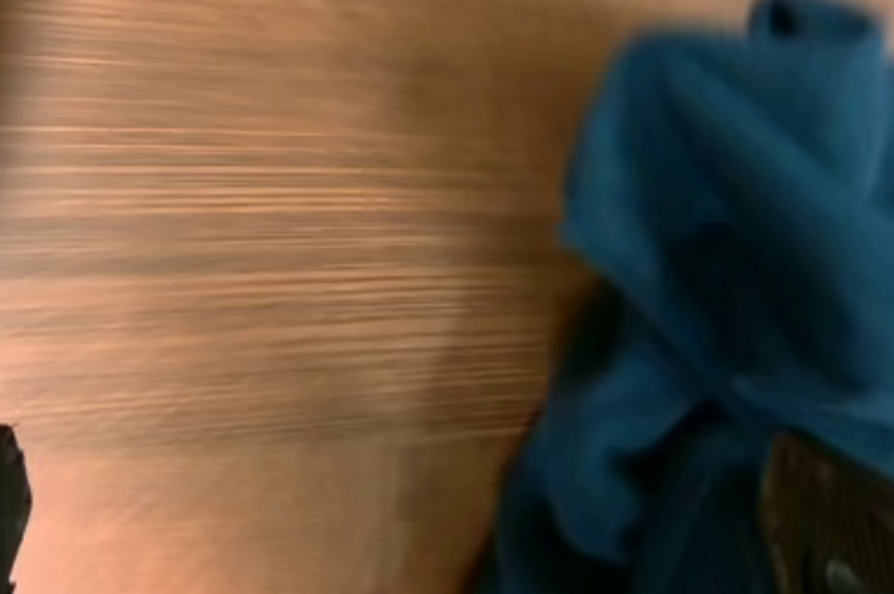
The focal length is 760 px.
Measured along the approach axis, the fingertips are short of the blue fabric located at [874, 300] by 6.1 centimeters.
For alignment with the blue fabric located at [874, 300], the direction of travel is right.
